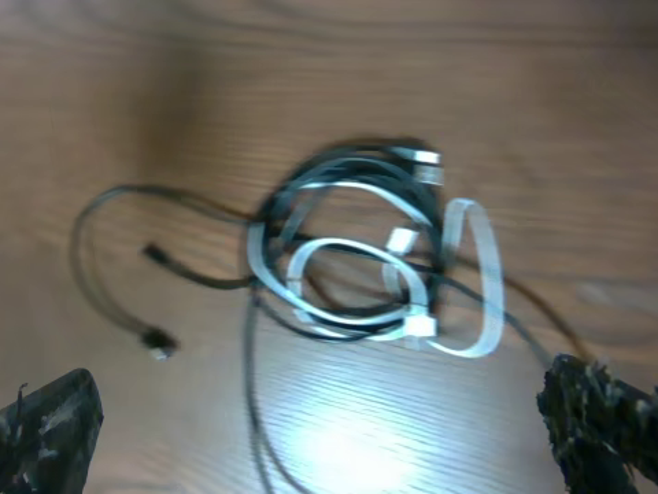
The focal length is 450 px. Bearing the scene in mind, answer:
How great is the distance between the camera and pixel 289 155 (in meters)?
0.345

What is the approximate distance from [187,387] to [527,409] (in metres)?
0.264

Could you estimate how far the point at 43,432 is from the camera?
75 millimetres

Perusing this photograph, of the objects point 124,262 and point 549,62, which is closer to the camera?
point 549,62

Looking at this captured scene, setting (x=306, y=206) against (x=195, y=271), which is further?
(x=195, y=271)

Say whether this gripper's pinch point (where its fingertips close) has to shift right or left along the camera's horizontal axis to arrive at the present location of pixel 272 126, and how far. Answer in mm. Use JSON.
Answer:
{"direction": "left", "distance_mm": 41}

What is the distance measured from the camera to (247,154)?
358 millimetres

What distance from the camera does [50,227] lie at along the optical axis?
1.429 feet

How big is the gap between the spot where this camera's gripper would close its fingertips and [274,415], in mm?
275

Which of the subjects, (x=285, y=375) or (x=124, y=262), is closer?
(x=285, y=375)

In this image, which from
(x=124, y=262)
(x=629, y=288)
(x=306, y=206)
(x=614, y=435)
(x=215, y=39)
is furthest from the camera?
(x=124, y=262)

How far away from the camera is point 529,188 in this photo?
0.944ft

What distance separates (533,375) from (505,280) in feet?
0.203

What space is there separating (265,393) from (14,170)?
1.185 feet

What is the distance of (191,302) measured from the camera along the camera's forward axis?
37.6cm

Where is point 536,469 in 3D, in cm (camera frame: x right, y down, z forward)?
(13.1, 14.1, 28.6)

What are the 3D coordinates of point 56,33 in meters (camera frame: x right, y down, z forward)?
(-0.276, -0.217, 0.434)

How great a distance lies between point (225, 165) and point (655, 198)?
11.63 inches

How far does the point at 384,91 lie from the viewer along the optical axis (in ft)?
1.050

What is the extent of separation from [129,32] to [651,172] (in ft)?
1.400

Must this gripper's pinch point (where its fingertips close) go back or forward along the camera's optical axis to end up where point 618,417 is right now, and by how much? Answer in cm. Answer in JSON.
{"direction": "back", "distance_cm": 2.1}

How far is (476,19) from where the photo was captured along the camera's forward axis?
0.299 m

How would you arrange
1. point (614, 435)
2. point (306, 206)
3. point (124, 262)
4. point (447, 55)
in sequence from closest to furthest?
point (614, 435) → point (447, 55) → point (306, 206) → point (124, 262)

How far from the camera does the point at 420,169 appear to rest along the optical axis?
309mm

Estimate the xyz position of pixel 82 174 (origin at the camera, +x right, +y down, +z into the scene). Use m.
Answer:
(-0.240, -0.070, 0.420)

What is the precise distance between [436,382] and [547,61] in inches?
8.66

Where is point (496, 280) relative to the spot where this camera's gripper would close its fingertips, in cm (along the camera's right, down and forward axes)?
(11.3, -1.3, 19.9)
